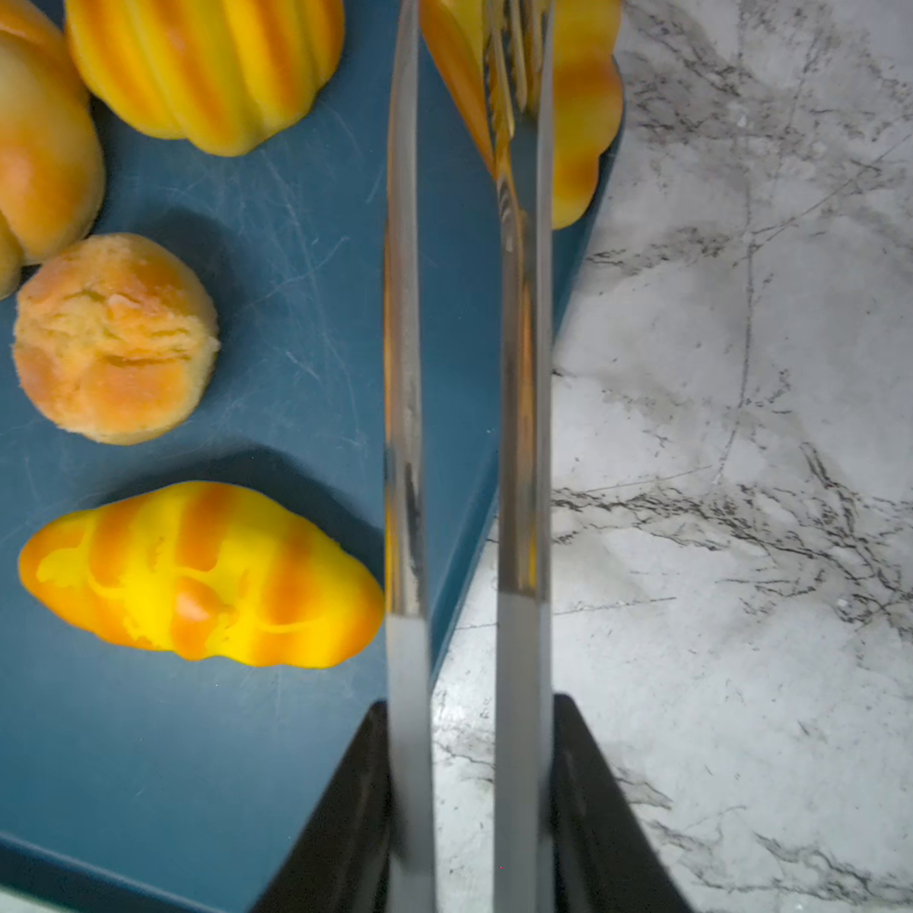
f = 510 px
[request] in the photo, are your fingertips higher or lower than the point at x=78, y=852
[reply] Higher
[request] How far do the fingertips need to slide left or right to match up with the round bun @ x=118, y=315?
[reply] Left 0.11 m
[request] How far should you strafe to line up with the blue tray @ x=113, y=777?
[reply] Left 0.15 m
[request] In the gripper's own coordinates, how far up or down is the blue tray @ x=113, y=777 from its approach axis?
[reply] Down 0.13 m
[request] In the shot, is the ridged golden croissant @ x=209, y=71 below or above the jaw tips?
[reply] Above
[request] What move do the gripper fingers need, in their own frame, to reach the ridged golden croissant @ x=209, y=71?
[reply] Left 0.08 m; up 0.11 m; forward 0.13 m
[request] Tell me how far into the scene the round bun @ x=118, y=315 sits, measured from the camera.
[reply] 0.16 m
